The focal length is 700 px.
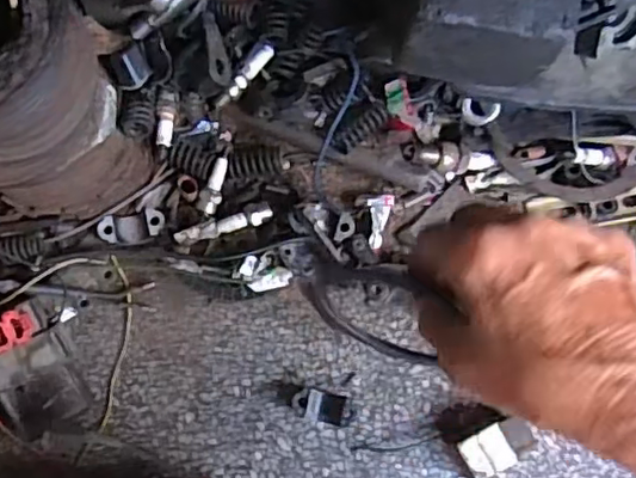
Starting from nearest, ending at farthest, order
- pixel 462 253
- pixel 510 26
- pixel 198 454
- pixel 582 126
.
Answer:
pixel 462 253, pixel 510 26, pixel 198 454, pixel 582 126

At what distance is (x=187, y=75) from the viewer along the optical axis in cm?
45.4

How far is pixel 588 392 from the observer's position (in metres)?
0.261

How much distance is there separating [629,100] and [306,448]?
277 millimetres

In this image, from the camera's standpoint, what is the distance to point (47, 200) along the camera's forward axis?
44.0 cm

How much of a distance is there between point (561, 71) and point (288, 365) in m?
0.237

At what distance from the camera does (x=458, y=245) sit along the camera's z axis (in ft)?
0.955

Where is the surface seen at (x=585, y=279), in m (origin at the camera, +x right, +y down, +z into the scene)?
(0.098, 0.016, 0.281)

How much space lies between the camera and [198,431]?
0.448 metres

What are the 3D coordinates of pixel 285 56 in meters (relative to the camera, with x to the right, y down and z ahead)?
(-0.025, -0.120, 0.480)

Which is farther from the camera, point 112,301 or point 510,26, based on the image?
point 112,301

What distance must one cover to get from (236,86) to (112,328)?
182 mm

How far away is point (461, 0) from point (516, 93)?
9.3 centimetres

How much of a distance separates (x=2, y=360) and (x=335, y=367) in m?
0.215

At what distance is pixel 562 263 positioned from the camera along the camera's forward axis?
0.283m

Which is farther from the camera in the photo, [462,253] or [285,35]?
[285,35]

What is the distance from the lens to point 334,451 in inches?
18.03

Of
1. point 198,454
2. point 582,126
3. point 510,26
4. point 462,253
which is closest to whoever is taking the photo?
point 462,253

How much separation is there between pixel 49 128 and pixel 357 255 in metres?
0.211

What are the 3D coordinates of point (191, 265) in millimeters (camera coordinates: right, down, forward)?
(-86, 19, 458)

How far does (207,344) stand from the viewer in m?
0.463

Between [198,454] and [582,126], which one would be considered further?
[582,126]

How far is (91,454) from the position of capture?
437 mm
